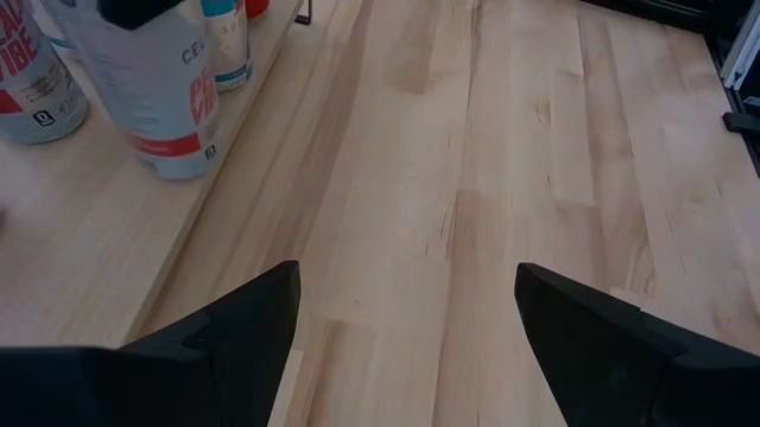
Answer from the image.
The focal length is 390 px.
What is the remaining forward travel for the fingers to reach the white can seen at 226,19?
~18.0 cm

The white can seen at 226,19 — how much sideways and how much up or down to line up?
Left 11.3 cm, up 9.2 cm

